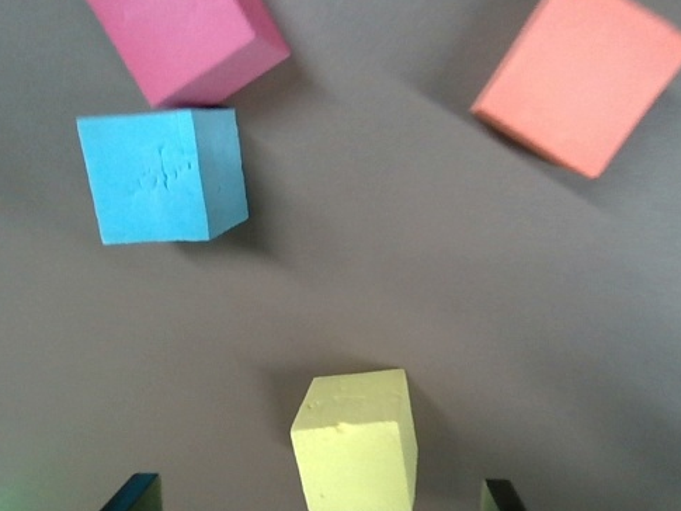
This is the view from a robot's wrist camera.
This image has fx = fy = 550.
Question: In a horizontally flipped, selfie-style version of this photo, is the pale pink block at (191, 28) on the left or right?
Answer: Right

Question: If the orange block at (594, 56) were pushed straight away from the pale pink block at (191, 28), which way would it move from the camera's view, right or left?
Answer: Right

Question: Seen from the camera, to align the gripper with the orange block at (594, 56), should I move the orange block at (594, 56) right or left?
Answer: Left

